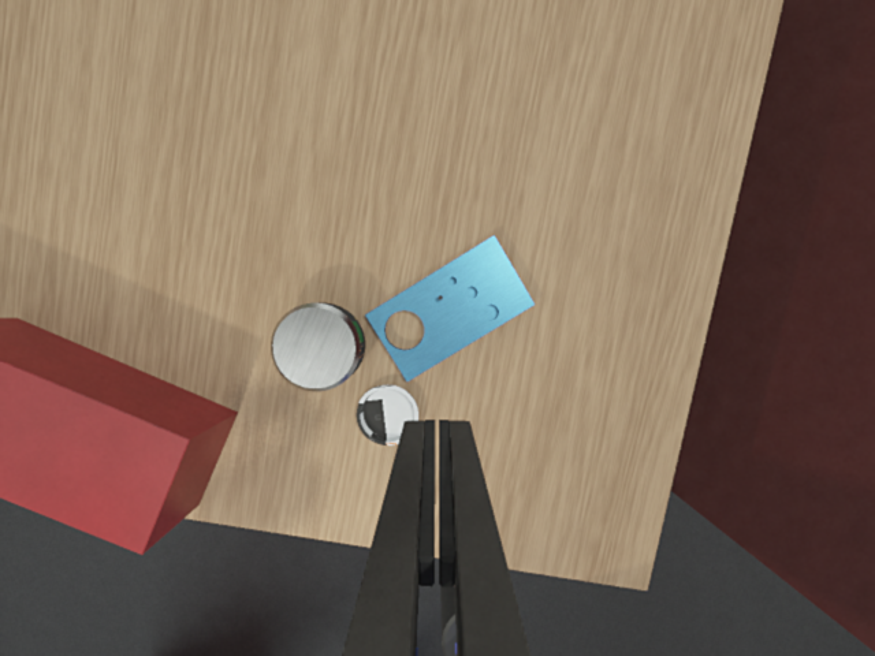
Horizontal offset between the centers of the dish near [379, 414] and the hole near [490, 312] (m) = 0.150 m
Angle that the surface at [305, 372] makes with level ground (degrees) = 0°
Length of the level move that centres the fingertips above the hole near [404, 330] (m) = 0.029 m
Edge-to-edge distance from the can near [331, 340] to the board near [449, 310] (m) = 0.010 m
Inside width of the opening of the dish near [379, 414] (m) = 0.056 m
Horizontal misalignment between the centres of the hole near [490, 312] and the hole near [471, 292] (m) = 0.028 m
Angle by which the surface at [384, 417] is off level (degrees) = 0°
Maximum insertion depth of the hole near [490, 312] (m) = 0.005 m
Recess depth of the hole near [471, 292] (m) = 0.006 m
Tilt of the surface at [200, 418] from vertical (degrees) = 0°
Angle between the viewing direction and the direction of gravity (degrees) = 4°
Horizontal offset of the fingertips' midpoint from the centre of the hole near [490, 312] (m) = 0.061 m
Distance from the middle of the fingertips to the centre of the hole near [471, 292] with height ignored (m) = 0.055 m
